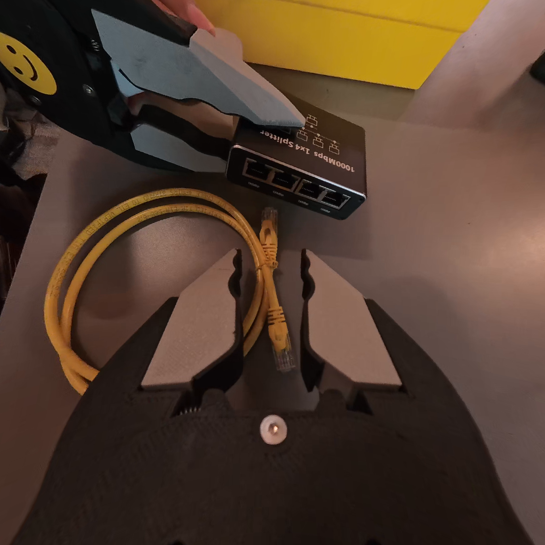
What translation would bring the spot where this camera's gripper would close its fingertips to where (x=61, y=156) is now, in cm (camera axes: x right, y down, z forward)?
(-16.8, -7.8, 2.9)

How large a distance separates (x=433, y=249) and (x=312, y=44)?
0.697 feet

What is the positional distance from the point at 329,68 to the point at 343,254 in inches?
7.58

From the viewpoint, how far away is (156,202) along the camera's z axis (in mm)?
178

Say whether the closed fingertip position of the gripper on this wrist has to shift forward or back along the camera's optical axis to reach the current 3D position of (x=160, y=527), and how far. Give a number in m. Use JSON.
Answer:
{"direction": "back", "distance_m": 0.115}

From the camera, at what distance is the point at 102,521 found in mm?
38

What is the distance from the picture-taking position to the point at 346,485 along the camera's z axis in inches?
1.66

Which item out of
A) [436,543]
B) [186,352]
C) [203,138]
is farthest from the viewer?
[203,138]

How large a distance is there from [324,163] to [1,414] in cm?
23.6

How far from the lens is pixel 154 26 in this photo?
0.097 m

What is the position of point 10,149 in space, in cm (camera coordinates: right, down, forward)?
(-111.7, -52.7, 97.7)

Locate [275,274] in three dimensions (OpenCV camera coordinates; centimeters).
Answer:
(0.2, 0.1, 17.0)

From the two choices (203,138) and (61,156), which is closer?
(203,138)

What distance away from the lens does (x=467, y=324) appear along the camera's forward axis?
0.171 metres

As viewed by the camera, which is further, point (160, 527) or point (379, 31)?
point (379, 31)

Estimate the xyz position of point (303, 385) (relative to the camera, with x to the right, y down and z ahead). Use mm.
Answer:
(20, 74, 149)

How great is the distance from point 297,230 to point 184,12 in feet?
0.443

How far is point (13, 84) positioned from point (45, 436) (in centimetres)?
19.9

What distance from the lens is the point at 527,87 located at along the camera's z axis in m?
0.258

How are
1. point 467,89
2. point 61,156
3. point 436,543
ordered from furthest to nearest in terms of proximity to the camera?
point 467,89 → point 61,156 → point 436,543

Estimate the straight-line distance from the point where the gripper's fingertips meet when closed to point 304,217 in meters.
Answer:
0.052

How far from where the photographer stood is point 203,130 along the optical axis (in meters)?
0.161

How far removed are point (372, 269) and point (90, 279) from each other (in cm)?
20.4

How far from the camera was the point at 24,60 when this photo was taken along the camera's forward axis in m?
0.114

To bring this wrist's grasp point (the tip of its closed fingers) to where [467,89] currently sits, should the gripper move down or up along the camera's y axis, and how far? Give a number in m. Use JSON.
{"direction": "up", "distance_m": 0.184}

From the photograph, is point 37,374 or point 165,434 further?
point 37,374

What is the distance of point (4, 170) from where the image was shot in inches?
16.46
